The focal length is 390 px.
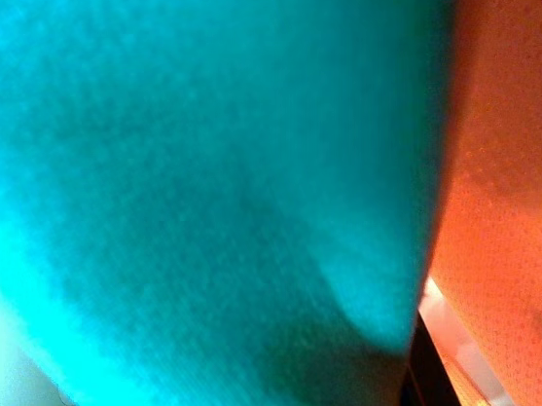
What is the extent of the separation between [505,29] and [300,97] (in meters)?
0.04

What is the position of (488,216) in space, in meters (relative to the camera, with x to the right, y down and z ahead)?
(0.054, 0.003, 0.095)

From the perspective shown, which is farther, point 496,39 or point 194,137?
point 496,39

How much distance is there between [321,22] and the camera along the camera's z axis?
0.04 meters

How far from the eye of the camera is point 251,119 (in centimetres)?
3.8

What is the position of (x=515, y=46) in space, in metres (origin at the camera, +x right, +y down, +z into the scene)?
(0.040, -0.025, 0.062)

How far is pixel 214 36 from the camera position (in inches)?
1.38

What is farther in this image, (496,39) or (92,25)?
(496,39)

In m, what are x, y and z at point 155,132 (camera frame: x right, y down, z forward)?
(-0.011, -0.007, 0.036)

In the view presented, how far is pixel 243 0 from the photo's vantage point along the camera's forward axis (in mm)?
34

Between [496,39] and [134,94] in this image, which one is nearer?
[134,94]

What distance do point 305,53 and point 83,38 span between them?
0.066ft

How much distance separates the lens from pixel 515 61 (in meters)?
0.07

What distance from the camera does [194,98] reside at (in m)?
0.04

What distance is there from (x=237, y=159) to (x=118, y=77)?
1.3cm

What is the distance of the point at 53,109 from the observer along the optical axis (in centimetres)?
3.4

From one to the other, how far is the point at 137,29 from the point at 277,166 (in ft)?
0.06

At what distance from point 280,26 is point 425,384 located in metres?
0.06

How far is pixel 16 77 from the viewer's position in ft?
0.11

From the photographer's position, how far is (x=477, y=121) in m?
0.09
